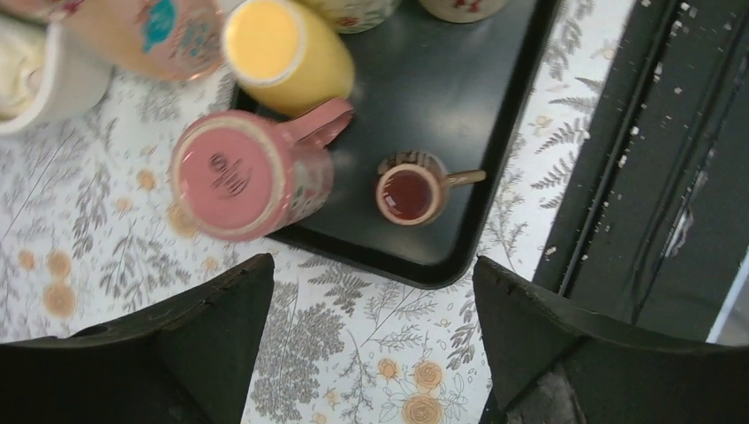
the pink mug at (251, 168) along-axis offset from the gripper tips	4in
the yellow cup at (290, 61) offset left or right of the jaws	Left 2in
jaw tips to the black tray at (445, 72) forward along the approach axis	9in
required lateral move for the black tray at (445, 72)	Right
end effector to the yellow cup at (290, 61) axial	6in
